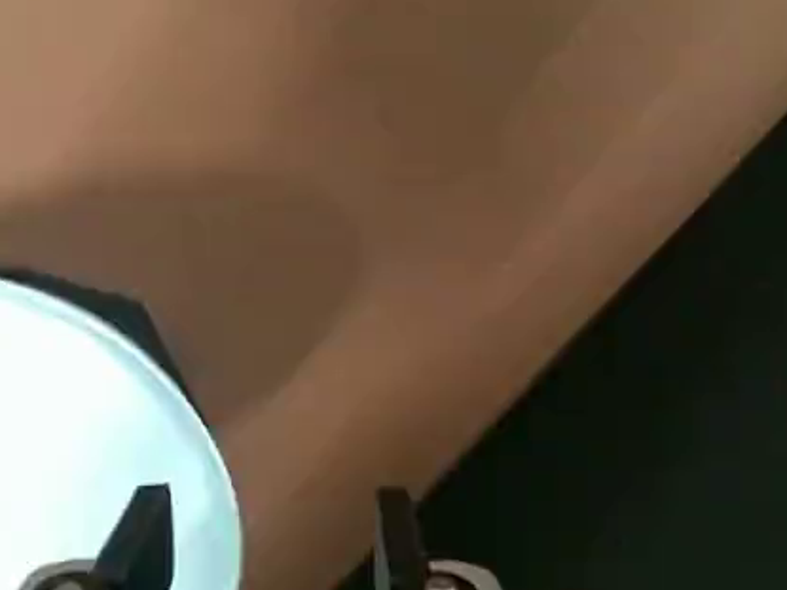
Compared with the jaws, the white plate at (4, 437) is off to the left.
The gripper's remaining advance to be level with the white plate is 114 millimeters.
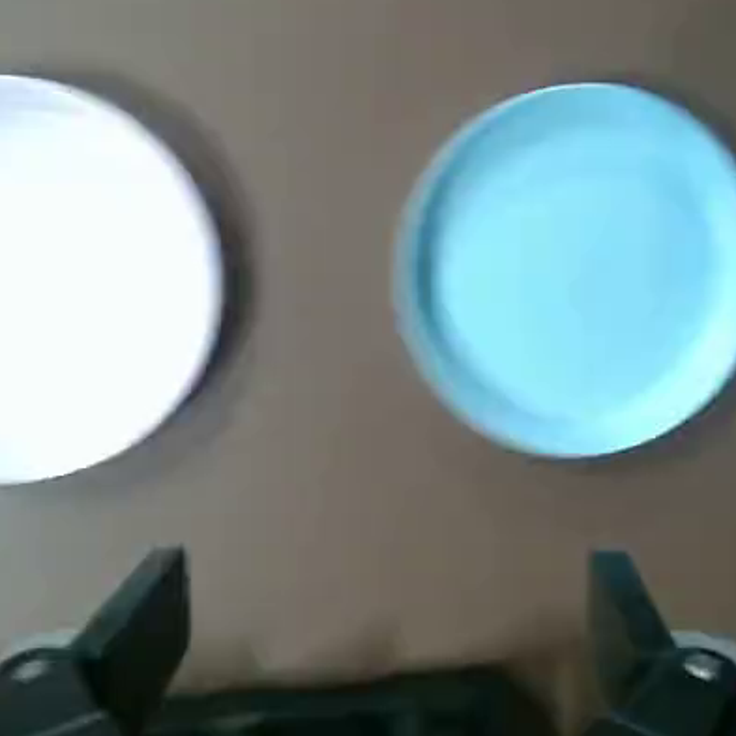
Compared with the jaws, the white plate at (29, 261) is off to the left.
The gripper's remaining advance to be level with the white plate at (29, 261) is 197 millimeters.
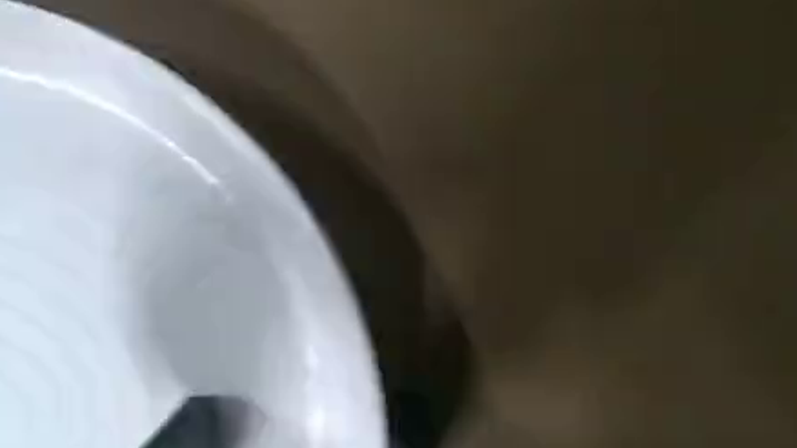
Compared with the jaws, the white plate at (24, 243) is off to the left.
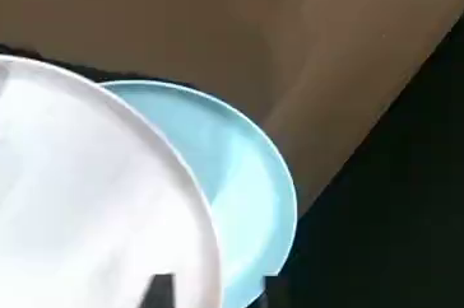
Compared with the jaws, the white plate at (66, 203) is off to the left.
